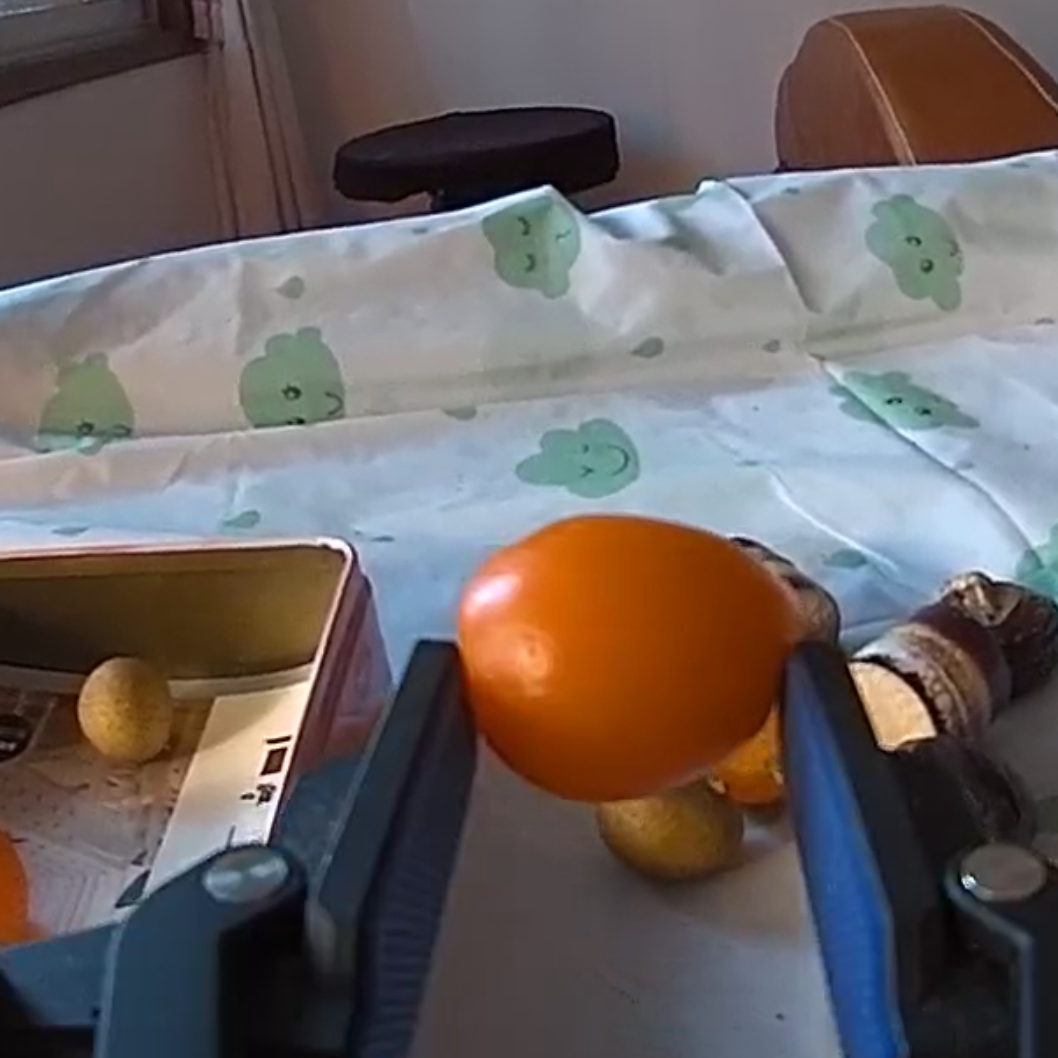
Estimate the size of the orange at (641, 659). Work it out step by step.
Physical span ~ 3.4 cm
Edges: (461, 659), (784, 659)
Apparent span = 784 - 461 = 323 px
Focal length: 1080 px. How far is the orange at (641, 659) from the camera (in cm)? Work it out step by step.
Distance from the camera = focal length * physical span / apparent span = 1080 * 3.4 / 323 = 11.4 cm
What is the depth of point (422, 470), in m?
0.386
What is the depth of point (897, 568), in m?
0.303
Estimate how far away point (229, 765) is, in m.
0.236
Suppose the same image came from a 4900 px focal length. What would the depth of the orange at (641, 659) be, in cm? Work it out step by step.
Distance from the camera = focal length * physical span / apparent span = 4900 * 3.4 / 323 = 51.6 cm
